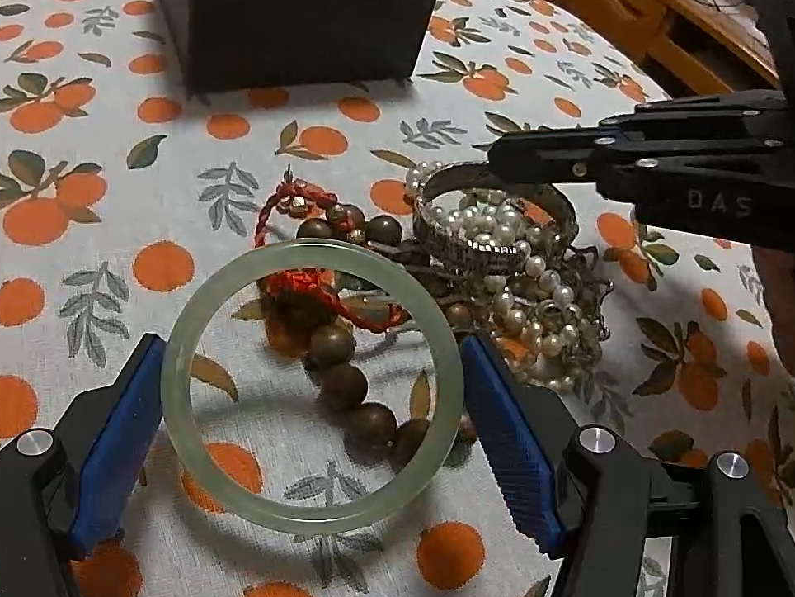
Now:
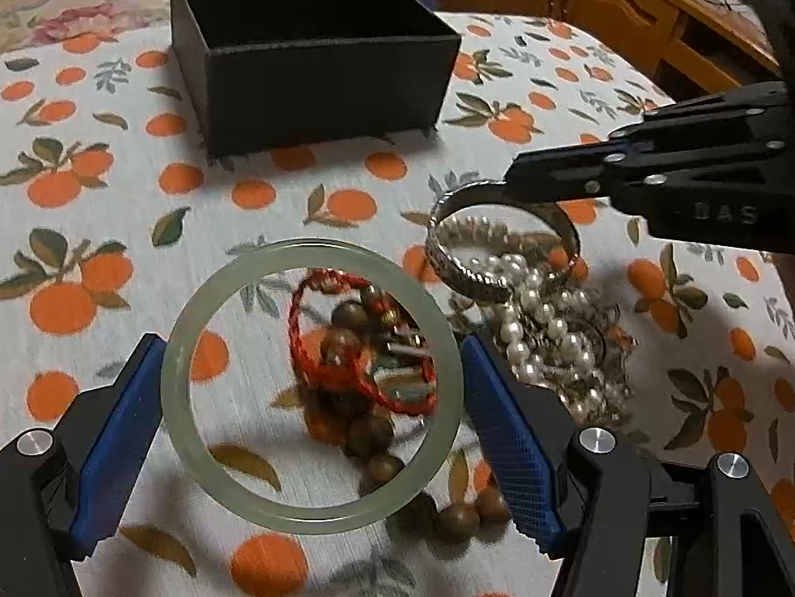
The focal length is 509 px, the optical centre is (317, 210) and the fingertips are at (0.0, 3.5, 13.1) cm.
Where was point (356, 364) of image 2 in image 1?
[320, 282]
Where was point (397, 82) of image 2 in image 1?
[373, 31]
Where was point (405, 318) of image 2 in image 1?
[370, 240]
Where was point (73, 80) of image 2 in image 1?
[62, 24]
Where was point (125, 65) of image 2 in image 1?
[113, 12]
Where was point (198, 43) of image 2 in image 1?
out of view
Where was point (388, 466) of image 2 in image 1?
[349, 376]
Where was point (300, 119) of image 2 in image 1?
[277, 59]
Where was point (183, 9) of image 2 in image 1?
out of view
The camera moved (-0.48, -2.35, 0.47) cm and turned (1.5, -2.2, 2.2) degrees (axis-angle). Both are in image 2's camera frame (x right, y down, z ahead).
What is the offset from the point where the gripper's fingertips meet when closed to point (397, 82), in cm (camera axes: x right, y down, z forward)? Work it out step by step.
Match in image 1: (373, 31)
Lens distortion: too large to triangulate
Depth ≈ 24.2 cm
Right of the camera ≈ 4.0 cm
Down from the camera ≈ -6.3 cm
Offset = (right, down, depth) − fingertips = (4.0, -6.3, 24.2) − (0.0, 3.5, 13.1) = (4.0, -9.8, 11.1) cm
Would the fingertips close on that exact spot? no
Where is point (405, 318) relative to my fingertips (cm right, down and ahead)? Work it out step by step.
Match in image 1: (370, 240)
Lens distortion: small
Without the rotation = (370, 240) rotated by (-1.5, 2.2, -2.2) degrees = (391, 251)
Parallax in y = 251 − 318 = -67 px
Pixels from centre = 251 − 210 = 41 px
Depth = (focal length × move down − pixels from centre × move ahead) / parallax = (509 × (-2.35) − 41 × 0.47) / (-67) = (-1196.15 − 19.27) / (-67) = -1215.42 / (-67) = 18.1 cm
Right of the camera = (x − centre x) × depth / focal length = (405 − 317) × 18.1 / 509 = 3.1 cm
Down from the camera = (y − centre y) × depth / focal length = (318 − 210) × 18.1 / 509 = 3.8 cm
Offset = (right, down, depth) − fingertips = (3.1, 3.8, 18.1) − (0.0, 3.5, 13.1) = (3.1, 0.3, 5.0) cm
Would the fingertips close on that exact spot? no
